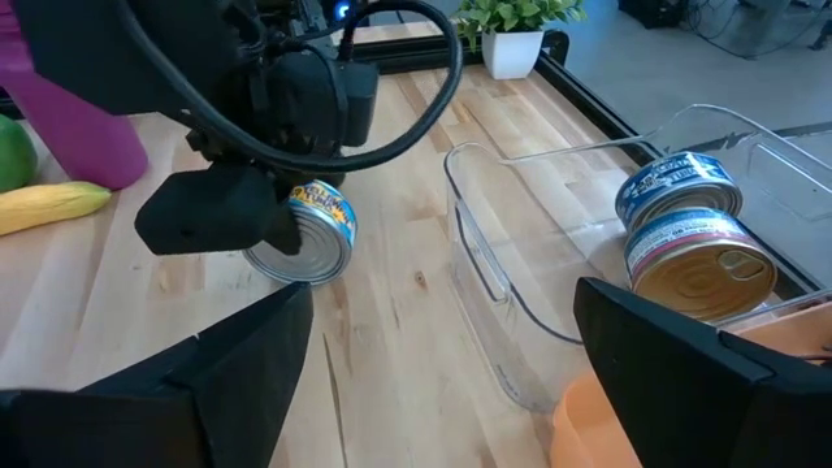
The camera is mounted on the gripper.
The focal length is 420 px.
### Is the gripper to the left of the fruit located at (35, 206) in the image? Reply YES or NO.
NO

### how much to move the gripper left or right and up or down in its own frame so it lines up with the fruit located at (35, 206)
34.7 cm left and 5.4 cm down.

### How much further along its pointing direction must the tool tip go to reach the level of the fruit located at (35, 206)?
25.9 cm forward.

